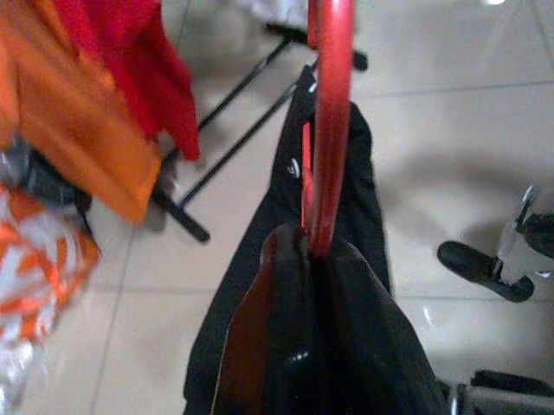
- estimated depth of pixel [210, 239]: 85 cm
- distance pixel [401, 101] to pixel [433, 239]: 37 cm
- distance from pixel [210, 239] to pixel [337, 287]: 81 cm
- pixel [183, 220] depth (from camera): 86 cm
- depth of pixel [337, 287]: 7 cm
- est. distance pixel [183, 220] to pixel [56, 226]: 27 cm
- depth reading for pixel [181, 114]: 71 cm
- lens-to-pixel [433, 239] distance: 77 cm
